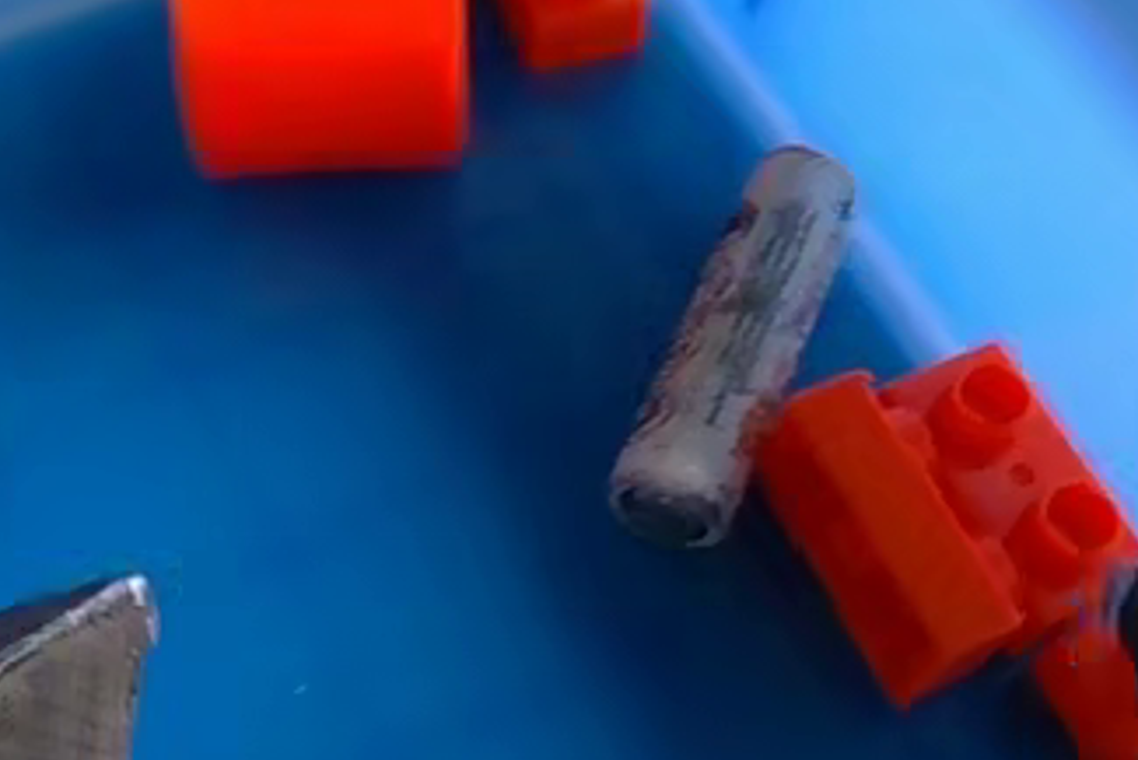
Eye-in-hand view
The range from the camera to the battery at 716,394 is 16.0 centimeters.
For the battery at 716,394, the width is 1.5 centimeters.
